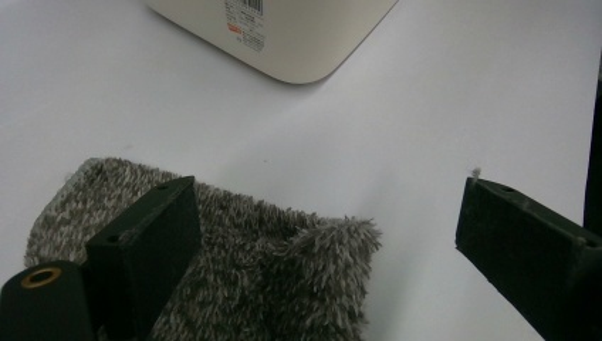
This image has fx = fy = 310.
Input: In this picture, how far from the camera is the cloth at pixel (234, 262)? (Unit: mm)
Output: 141 mm.
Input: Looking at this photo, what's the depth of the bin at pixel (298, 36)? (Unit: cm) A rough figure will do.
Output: 17 cm.
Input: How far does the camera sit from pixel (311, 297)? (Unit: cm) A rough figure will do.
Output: 10 cm.
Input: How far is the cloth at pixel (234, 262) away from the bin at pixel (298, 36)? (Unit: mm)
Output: 123 mm.
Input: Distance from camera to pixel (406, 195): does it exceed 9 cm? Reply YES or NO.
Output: YES.
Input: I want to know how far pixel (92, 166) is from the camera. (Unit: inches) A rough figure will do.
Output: 6 in.
